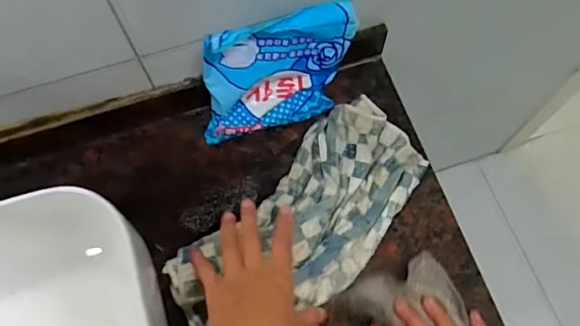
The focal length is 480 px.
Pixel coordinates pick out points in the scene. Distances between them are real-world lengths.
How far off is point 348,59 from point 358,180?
0.182 metres

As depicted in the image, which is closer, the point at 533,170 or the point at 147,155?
the point at 147,155

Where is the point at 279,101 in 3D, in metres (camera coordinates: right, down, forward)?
(-0.013, -0.074, 0.570)

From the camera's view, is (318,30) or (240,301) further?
(318,30)

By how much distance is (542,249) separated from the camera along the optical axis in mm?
1427

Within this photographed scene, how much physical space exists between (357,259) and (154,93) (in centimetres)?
30.7

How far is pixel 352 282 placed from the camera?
0.525 meters

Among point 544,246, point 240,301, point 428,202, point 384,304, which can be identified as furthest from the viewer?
point 544,246

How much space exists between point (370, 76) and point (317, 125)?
11.4 cm

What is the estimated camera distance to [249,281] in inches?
16.14

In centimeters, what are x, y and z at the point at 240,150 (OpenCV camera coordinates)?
(-6.2, -1.5, 59.1)

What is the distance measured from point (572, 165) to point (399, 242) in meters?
1.156

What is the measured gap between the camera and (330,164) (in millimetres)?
563

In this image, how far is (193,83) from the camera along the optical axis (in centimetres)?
57.8

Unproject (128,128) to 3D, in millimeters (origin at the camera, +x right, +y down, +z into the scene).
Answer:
(-210, -44, 607)

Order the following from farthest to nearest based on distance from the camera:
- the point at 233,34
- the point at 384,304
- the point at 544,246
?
the point at 544,246 → the point at 384,304 → the point at 233,34

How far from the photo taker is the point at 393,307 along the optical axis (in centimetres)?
51.2

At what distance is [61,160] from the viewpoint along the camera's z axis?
1.920 feet

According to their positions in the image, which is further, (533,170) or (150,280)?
(533,170)

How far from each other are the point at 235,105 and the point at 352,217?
0.188 meters

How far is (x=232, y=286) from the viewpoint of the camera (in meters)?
0.409

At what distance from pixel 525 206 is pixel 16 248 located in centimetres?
145.9

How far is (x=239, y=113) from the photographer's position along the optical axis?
1.858 ft
